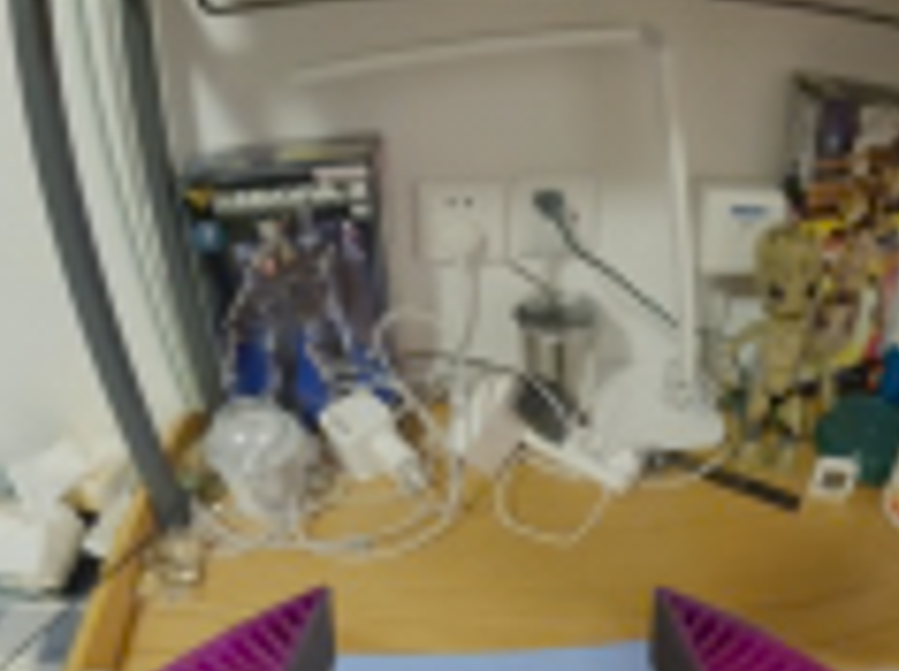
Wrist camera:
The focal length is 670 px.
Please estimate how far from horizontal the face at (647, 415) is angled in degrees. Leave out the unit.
2

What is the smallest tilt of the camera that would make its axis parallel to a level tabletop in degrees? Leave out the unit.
33

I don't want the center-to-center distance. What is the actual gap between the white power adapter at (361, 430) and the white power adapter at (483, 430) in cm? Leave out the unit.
3.6

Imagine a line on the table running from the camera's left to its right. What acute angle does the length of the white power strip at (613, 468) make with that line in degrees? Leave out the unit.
40

